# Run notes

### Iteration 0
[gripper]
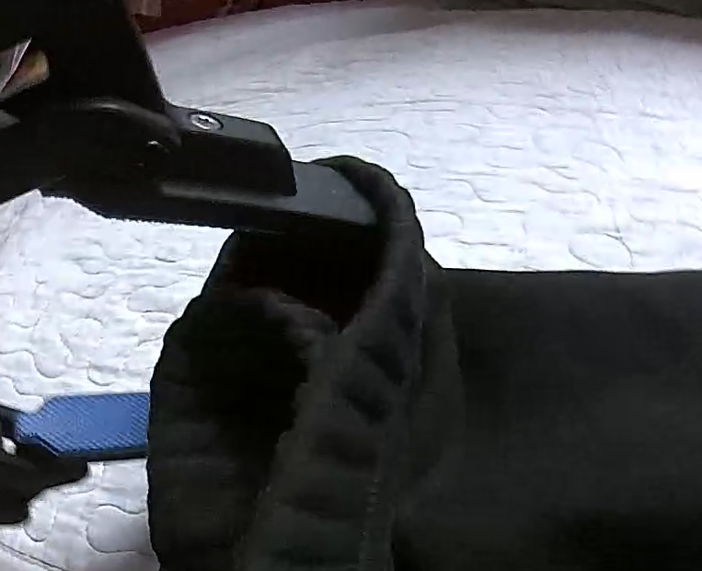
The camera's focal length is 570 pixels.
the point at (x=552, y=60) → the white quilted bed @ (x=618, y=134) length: 8.7 centimetres

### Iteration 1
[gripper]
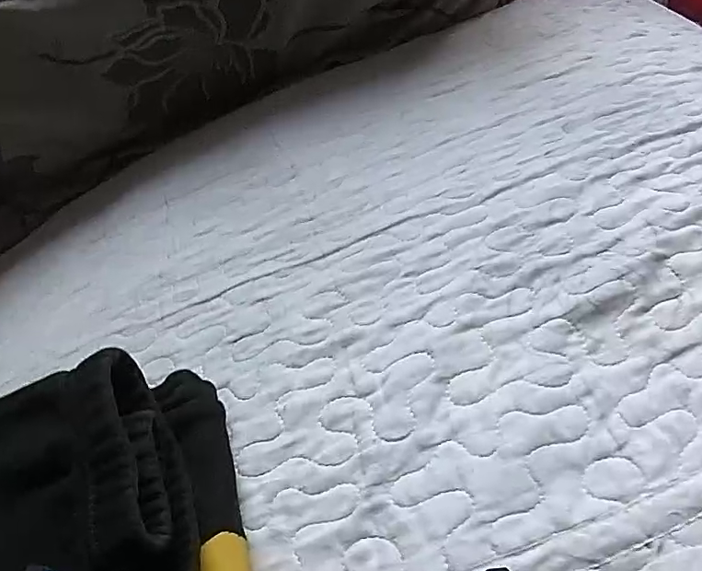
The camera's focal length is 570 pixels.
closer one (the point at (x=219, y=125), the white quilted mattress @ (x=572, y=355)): the white quilted mattress @ (x=572, y=355)
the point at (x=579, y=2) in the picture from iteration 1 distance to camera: 43.9 centimetres
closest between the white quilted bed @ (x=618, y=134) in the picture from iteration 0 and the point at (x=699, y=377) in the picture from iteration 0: the point at (x=699, y=377) in the picture from iteration 0
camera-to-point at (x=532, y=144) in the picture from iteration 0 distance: 25.0 centimetres
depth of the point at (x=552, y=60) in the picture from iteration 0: 30.5 centimetres
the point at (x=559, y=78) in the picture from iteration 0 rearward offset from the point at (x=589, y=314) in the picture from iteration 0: 11.3 centimetres
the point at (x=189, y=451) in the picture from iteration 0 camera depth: 9.9 centimetres
